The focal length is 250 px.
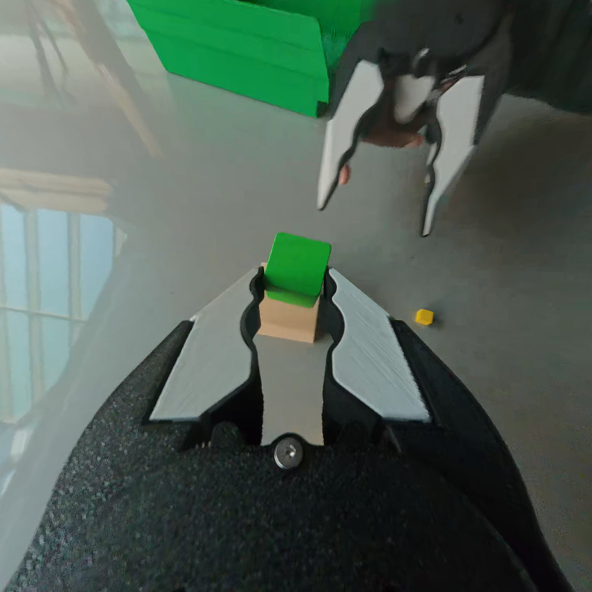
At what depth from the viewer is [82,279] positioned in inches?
10.30

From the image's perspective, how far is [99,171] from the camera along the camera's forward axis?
31.7cm

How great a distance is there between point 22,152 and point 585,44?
2.034 feet

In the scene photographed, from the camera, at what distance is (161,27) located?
1.058 ft

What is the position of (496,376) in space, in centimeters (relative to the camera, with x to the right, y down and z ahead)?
(17.0, 6.8, 21.1)

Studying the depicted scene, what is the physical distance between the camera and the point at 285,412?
208 mm

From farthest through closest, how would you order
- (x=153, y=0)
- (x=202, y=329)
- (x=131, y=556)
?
(x=153, y=0) > (x=202, y=329) > (x=131, y=556)

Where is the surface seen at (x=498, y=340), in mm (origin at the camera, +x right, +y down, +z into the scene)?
(181, 40, 222)

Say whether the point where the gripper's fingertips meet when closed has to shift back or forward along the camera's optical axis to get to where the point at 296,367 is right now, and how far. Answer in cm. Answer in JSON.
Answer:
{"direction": "forward", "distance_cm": 6.8}

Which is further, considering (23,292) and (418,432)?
(23,292)

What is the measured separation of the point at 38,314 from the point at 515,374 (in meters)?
0.449

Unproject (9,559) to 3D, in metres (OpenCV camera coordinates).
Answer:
(-0.209, 0.192, 0.181)

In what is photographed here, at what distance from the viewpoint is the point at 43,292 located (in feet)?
0.846

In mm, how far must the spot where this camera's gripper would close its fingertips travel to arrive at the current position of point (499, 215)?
258

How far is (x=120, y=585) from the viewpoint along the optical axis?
3.7 cm

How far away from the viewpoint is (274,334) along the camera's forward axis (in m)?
0.222

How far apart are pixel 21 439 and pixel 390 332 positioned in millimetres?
310

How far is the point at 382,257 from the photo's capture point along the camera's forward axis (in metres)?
0.257

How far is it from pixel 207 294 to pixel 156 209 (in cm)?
13.1

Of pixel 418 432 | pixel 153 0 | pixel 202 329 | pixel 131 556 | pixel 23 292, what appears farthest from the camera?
pixel 153 0

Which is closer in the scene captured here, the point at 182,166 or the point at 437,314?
the point at 437,314

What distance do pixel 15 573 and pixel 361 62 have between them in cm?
43.3

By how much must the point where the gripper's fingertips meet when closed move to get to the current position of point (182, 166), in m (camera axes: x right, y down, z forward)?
(-0.144, -0.149, 0.162)

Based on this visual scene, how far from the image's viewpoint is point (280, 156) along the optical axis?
31.4cm

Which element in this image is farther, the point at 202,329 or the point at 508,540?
the point at 202,329

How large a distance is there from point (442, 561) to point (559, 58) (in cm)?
36.3

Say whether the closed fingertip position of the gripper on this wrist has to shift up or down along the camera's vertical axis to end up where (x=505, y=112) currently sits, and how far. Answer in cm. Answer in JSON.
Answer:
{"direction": "up", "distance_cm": 22.5}
